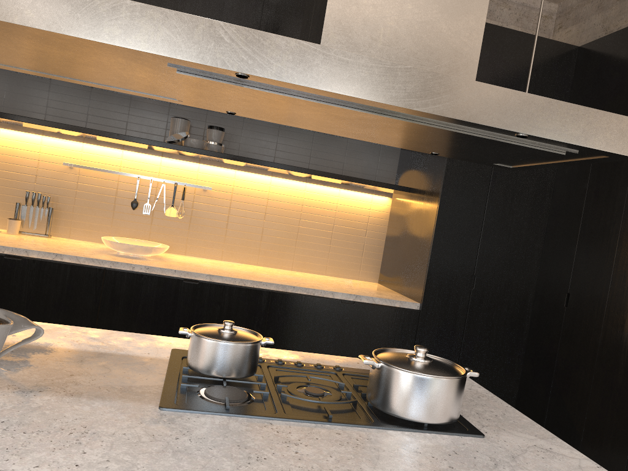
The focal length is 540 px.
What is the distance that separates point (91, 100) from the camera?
4350 mm

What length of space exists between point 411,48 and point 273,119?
472 mm

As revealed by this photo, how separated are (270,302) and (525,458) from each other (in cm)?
256

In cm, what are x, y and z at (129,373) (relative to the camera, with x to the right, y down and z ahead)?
(-49, 36, 143)

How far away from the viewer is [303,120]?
4.87 ft

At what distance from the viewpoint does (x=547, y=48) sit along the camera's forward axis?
400cm

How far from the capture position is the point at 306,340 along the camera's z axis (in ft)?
12.4

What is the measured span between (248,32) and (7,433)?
2.93 ft

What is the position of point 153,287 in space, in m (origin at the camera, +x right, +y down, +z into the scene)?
(-1.05, 0.34, 3.55)

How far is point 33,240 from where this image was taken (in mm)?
3926

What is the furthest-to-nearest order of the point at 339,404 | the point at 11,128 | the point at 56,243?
the point at 11,128 > the point at 56,243 > the point at 339,404

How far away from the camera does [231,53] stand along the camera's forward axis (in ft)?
3.59

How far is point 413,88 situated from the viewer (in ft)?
3.85

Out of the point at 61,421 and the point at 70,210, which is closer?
the point at 61,421

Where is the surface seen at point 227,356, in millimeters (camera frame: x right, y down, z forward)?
(-234, 324, 1464)

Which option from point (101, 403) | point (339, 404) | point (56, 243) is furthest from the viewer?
point (56, 243)

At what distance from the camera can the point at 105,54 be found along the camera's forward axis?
3.75 feet

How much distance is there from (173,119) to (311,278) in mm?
1669

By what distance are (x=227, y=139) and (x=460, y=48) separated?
11.5ft

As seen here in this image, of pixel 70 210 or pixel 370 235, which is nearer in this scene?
pixel 70 210

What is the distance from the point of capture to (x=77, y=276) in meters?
3.46

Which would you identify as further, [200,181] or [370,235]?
[370,235]

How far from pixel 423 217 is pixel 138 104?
246 cm
